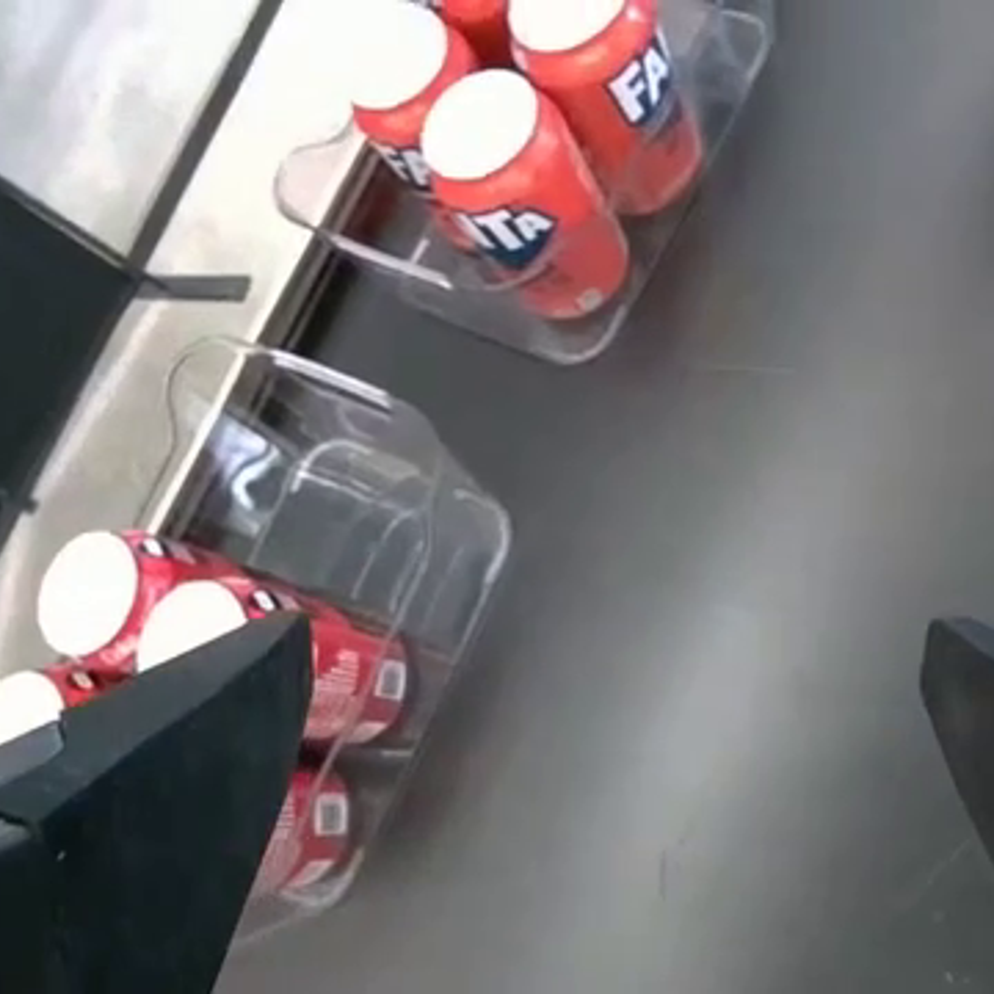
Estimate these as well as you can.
Should the jaws be shifted right to match up with the red soda can at column 23, row 702?
[1] No [2] Yes
1
Ignoring left-right and up-down, how far ahead of the fingers along the gripper's axis is the red soda can at column 23, row 702?
[1] 0.042 m [2] 0.236 m [3] 0.133 m [4] 0.075 m
2
How should the TCP move vertically in its camera image, up or down, to point straight at the red soda can at column 23, row 702?
[1] up [2] down
2
